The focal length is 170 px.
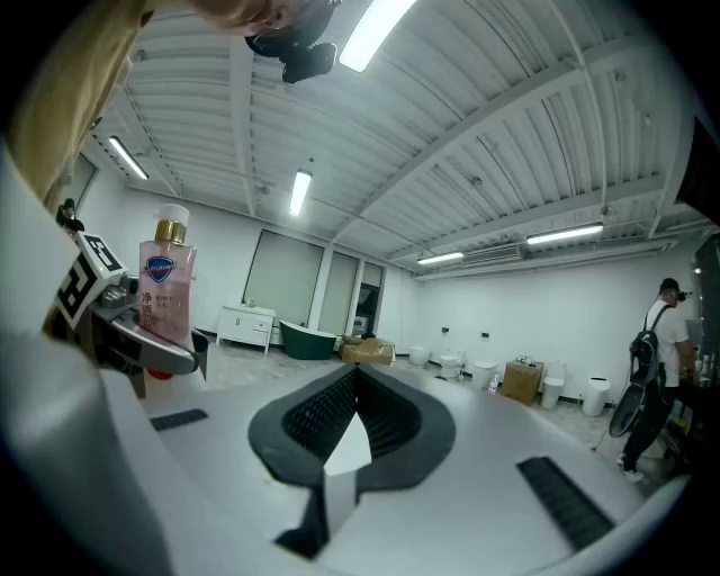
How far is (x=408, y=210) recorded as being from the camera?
2.56 meters

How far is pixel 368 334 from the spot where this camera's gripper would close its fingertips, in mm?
3911

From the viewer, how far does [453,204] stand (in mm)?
2155

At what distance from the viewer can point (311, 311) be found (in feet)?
12.46

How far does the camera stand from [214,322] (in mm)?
2788

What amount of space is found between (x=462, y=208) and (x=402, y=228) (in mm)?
1204

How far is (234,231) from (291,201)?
1.91 m

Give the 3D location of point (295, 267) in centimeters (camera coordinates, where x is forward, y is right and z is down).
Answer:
(374.2, -149.3, -35.9)

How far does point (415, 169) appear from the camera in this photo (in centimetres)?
152.1

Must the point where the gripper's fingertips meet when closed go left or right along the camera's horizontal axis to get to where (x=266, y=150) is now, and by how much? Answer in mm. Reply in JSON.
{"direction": "left", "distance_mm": 1178}

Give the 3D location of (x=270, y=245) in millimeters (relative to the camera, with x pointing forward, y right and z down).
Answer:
(3506, -2015, -831)

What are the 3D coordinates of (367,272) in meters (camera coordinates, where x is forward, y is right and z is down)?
(4.608, 0.188, -0.274)

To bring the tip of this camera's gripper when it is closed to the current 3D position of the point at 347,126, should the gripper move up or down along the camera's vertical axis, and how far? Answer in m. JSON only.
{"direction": "up", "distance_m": 1.607}

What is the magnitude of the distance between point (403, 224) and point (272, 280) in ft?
9.69

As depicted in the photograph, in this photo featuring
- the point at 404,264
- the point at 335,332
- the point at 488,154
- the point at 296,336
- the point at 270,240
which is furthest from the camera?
the point at 404,264

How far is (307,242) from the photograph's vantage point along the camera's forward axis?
3870mm

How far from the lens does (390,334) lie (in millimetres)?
4583

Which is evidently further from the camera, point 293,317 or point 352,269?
point 352,269

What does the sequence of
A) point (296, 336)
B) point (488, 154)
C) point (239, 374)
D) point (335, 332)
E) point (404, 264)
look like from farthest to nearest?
point (404, 264), point (335, 332), point (296, 336), point (239, 374), point (488, 154)

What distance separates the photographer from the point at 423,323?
485.6 centimetres

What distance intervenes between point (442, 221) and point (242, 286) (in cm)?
405.6

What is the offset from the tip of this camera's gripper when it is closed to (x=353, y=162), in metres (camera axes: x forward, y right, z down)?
(1.690, -0.073, -1.504)

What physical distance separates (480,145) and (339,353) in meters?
4.23

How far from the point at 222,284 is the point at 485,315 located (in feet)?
18.91

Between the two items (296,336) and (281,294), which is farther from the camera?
(281,294)

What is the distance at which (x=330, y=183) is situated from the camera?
222.5 cm
